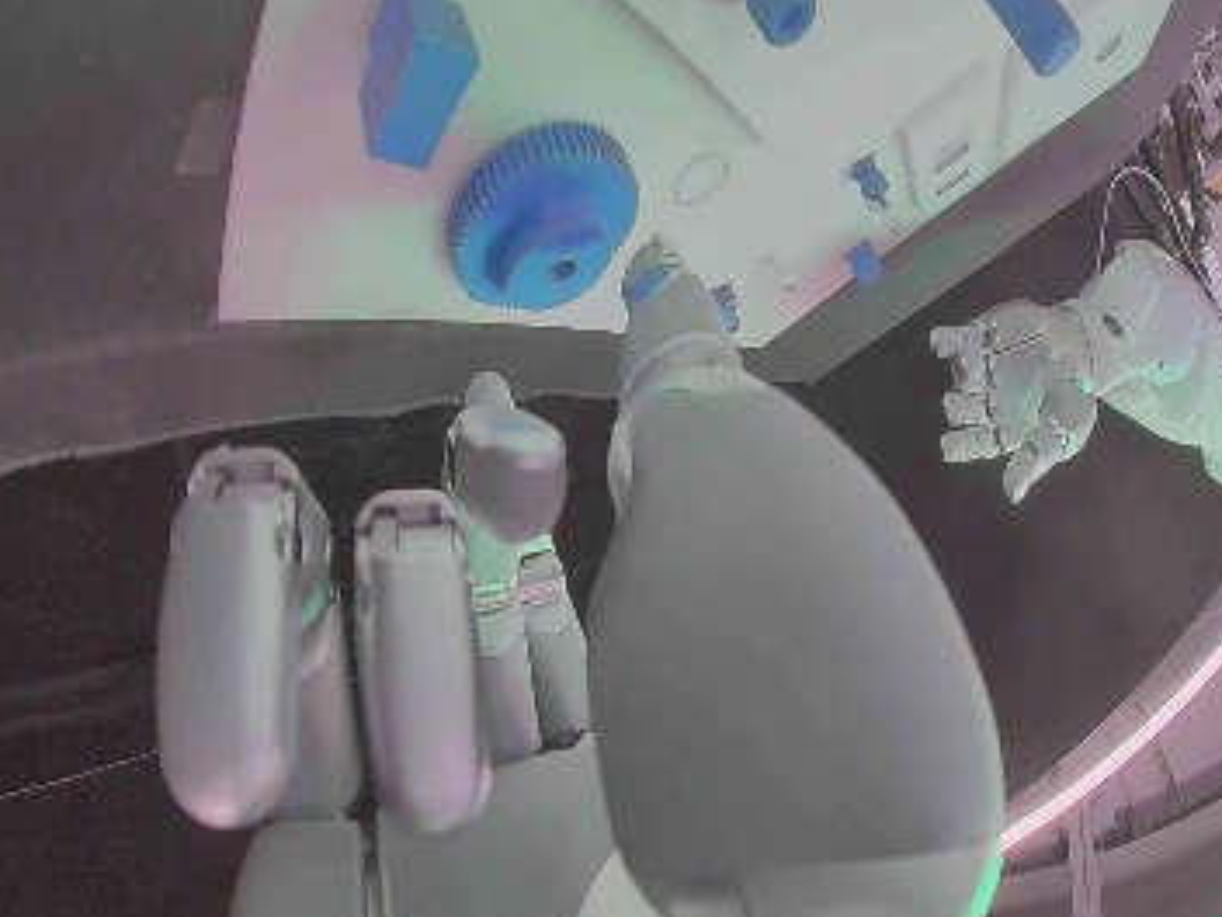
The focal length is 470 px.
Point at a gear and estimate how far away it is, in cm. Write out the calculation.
Location: (536, 210)
Opposite edges: (453, 262), (633, 172)
Apparent size = sqrt((633 - 453)^2 + (262 - 172)^2) = 201 px
True size: about 5.8 cm
Depth = focal length * true size / apparent size = 470 * 5.8 / 201 = 13.6 cm
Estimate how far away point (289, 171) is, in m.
0.086
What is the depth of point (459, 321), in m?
0.180
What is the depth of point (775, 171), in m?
0.179
